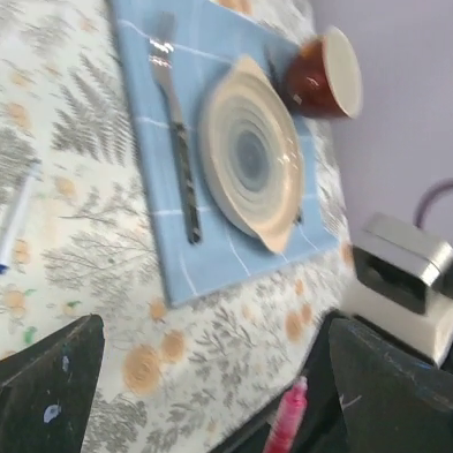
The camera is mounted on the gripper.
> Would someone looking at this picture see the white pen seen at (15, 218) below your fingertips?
No
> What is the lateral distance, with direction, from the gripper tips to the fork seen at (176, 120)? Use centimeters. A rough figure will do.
Left: 4 centimeters
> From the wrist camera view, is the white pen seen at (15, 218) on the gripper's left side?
Yes
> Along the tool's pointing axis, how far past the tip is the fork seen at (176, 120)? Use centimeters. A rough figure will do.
30 centimeters
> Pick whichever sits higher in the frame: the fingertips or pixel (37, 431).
The fingertips
